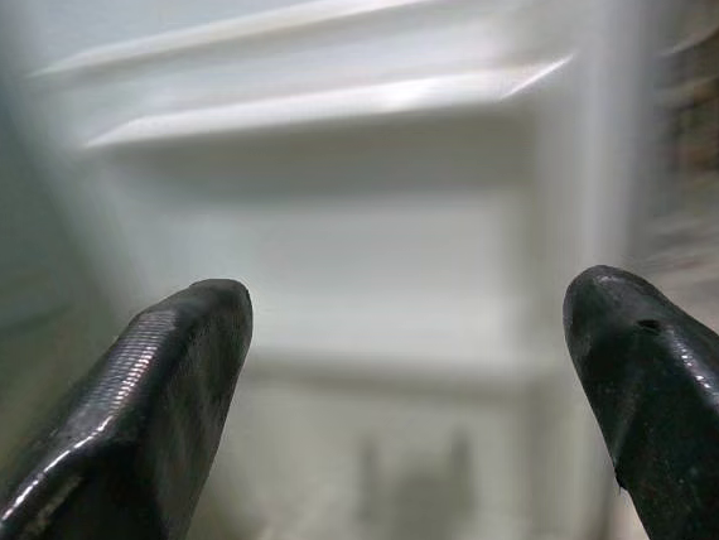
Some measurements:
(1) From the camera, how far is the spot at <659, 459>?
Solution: 68 millimetres
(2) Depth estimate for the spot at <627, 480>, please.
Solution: 78 millimetres
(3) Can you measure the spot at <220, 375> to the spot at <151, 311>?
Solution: 16 millimetres
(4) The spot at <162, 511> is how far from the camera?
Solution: 66 millimetres
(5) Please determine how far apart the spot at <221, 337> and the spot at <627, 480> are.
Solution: 69 millimetres
